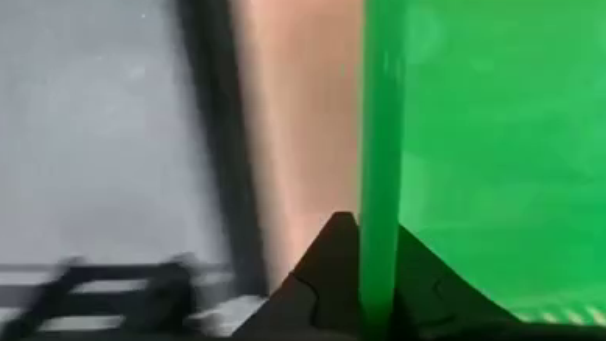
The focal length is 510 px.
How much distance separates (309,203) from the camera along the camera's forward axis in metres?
0.163

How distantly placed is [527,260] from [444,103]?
0.058m

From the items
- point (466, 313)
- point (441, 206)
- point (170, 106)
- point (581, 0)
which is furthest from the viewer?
point (170, 106)

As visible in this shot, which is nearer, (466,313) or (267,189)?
(466,313)

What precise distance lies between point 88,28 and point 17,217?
0.410m

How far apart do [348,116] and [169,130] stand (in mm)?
777

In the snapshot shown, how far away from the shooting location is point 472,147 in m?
0.149

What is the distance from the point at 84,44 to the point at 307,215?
2.638 ft

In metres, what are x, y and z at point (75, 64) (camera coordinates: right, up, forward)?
(-0.391, 0.182, 0.855)

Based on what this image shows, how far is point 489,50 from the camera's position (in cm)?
13.8

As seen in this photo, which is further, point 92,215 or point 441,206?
point 92,215

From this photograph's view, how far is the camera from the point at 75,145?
0.912 m

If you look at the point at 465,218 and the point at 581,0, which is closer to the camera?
the point at 581,0

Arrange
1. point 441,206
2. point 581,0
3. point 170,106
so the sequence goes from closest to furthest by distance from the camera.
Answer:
point 581,0 → point 441,206 → point 170,106

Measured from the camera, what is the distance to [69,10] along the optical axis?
32.37 inches

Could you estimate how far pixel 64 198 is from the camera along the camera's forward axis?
3.132 feet

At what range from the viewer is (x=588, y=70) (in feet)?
0.452

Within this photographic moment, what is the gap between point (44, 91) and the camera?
87.9cm

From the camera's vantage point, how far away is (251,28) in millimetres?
146

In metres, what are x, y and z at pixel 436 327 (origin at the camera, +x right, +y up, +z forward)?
(0.016, -0.019, 0.062)

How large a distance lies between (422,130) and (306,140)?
3.5cm

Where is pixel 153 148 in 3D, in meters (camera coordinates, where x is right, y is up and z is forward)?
(-0.268, 0.039, 0.902)

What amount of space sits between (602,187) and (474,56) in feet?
0.185
